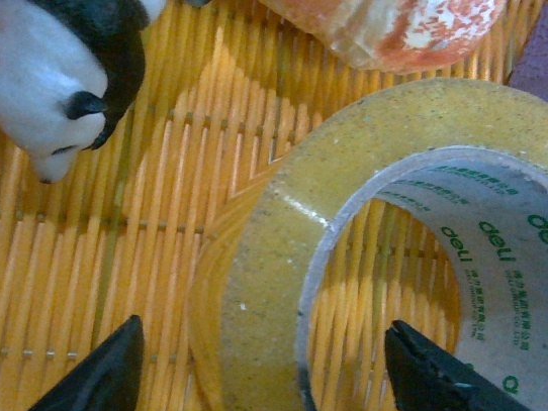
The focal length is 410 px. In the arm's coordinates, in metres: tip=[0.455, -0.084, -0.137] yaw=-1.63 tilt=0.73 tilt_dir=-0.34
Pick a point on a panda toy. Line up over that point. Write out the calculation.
Panda toy: pixel (54, 82)
Where the gripper would land: (259, 332)
Gap right in the picture: about -0.051 m
Gap up in the picture: about 0.049 m
Picture right, in the arm's axes = (cos(yaw), sin(yaw)) = (cos(-1.63), sin(-1.63)) = (-0.059, -0.998)
Picture up, in the arm's axes = (-sin(yaw), cos(yaw)) = (0.998, -0.059)
Move = gap right * picture right + gap up * picture up = -0.051 * (-0.059, -0.998) + 0.049 * (0.998, -0.059) = (0.052, 0.048) m
Goal = tip + move = (0.455, -0.084) + (0.052, 0.048) = (0.507, -0.036) m
Distance to move = sqrt(0.052^2 + 0.048^2) = 0.071 m
Lined up to begin with (within 0.02 m)? 0.071 >= 0.02, so no
